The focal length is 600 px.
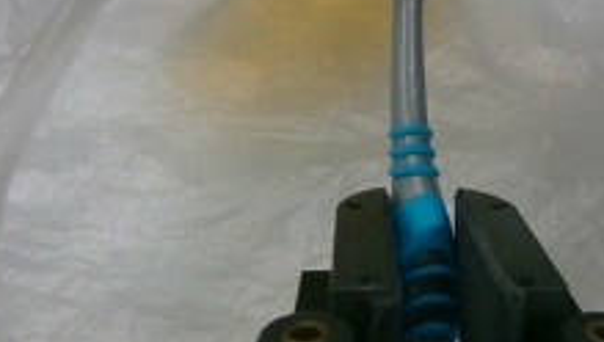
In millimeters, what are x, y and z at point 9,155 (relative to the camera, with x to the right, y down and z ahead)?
(-104, -5, 228)

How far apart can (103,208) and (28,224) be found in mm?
25

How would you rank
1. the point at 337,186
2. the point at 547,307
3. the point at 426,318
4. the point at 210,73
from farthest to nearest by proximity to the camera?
the point at 210,73 > the point at 337,186 > the point at 426,318 > the point at 547,307

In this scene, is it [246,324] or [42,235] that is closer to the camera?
[246,324]

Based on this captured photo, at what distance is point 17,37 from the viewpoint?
25.8 cm

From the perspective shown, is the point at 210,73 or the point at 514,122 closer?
the point at 514,122

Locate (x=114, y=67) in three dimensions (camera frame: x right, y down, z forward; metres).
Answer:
(-0.072, -0.040, 0.245)

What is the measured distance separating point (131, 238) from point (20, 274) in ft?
0.119

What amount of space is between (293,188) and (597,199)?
0.103m

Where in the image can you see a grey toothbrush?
(415,75)

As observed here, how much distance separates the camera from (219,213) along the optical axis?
0.677 ft

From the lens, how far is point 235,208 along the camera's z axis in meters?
0.206

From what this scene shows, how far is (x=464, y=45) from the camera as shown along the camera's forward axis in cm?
23.2

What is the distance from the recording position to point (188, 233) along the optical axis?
20.4 cm

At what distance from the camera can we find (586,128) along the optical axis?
206 mm

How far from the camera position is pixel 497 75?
0.222 meters

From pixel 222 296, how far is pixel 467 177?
9.1 cm

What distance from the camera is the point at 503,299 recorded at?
2.81 inches
